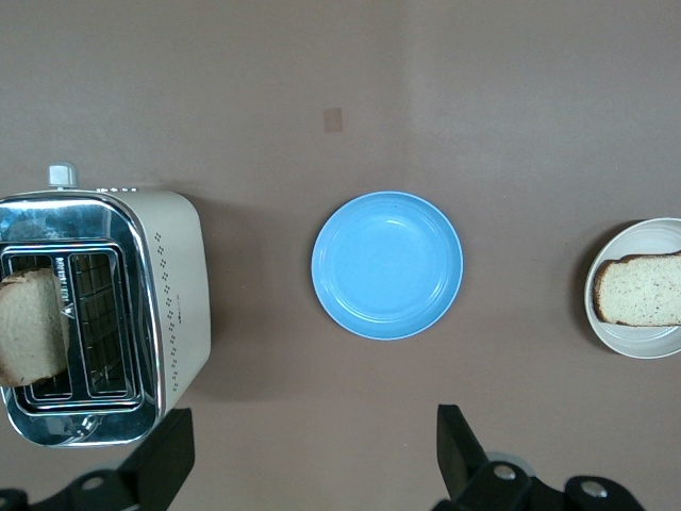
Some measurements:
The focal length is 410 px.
Based on the photo, is the blue plate at pixel 386,254 too wide to grip with fingers that open to 87 millimetres? Return JSON.
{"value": true}

When the slice is moved over to the toaster, does it end up farther from the camera or closer to it? Return JSON.
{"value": "closer"}

For the slice to end up at the blue plate at pixel 386,254, does it shift right or left? Return JSON.
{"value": "left"}

Is the blue plate at pixel 386,254 closer to the camera or farther from it than the toaster? Return JSON.
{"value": "farther"}

Answer right or left: where is the toaster relative to the blue plate at pixel 386,254 in the photo? Return JSON.
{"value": "left"}

